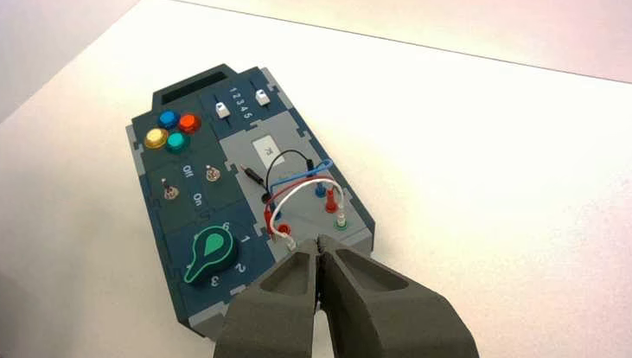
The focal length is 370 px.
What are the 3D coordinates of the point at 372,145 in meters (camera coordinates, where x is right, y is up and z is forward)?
(0.080, 0.047, 0.533)

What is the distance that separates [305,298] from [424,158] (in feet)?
1.489

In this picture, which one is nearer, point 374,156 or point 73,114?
point 374,156

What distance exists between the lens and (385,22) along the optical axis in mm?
626

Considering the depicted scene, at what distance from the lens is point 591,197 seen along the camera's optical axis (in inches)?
17.84

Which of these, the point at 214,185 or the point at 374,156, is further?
the point at 374,156

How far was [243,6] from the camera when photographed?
0.730 meters

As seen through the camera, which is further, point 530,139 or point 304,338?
point 530,139

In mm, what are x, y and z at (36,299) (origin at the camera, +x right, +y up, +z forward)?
(-369, -160, 461)

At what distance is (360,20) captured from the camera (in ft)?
2.112

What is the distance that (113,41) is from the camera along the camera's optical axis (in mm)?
762

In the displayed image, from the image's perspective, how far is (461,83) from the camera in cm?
57.7

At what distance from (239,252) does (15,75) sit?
0.627 meters

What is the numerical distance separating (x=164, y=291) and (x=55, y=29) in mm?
598

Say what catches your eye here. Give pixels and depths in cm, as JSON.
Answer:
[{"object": "knob", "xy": [211, 255], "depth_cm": 35.9}]

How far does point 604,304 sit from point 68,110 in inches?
33.19

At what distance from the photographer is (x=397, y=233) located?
0.456 metres

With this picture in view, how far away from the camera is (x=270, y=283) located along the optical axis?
9.3cm
